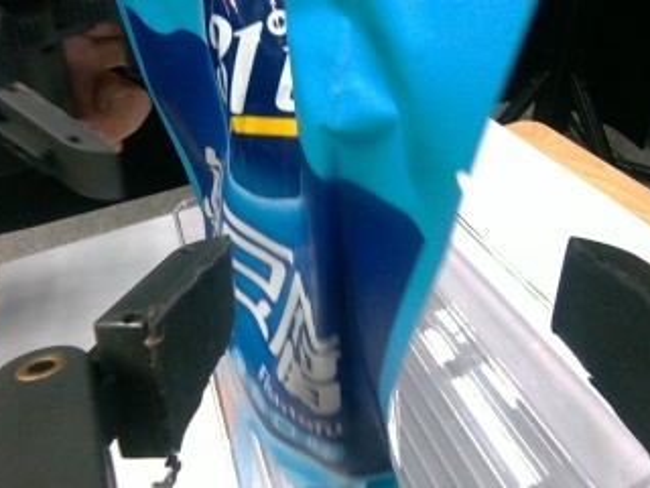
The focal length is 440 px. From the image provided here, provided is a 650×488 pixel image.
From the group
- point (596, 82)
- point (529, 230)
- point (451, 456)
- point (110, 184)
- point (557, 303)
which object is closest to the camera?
point (557, 303)

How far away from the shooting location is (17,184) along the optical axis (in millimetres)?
1141

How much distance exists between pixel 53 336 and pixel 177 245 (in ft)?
0.371

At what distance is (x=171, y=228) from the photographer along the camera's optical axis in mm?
408

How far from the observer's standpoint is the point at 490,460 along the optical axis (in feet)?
0.754

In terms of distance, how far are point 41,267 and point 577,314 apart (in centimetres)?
42.4

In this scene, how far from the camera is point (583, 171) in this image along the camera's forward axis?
415mm

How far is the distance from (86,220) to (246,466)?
139.2cm

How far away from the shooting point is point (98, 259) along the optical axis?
15.35 inches

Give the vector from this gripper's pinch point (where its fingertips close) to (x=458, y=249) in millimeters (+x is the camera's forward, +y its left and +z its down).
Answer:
(233, -90, -2)

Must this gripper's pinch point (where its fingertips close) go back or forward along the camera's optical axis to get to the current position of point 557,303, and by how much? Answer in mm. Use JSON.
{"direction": "back", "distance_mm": 19}

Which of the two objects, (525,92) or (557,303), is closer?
(557,303)

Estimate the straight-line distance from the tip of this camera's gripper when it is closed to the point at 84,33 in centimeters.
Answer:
18.3

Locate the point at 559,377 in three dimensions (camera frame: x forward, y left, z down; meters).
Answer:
(0.258, -0.142, 0.080)

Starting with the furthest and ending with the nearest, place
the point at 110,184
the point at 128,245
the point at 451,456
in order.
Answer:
the point at 128,245 > the point at 451,456 > the point at 110,184

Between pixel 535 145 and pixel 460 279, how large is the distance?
0.739ft

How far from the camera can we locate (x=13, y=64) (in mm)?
162

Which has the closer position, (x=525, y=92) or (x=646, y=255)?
(x=646, y=255)

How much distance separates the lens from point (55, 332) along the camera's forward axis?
1.106 feet

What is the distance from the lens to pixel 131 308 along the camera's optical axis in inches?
2.68

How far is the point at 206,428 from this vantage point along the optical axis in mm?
266

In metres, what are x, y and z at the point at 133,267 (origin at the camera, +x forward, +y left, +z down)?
(0.377, 0.159, 0.019)

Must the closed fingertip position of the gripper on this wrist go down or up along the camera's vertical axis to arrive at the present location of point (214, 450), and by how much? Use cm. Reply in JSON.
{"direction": "down", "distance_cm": 11.1}

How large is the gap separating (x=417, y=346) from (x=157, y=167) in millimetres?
1111

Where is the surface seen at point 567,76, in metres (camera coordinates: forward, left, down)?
(1.273, -0.727, -0.502)

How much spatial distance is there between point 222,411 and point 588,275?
240mm

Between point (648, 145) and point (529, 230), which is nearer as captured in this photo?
point (529, 230)
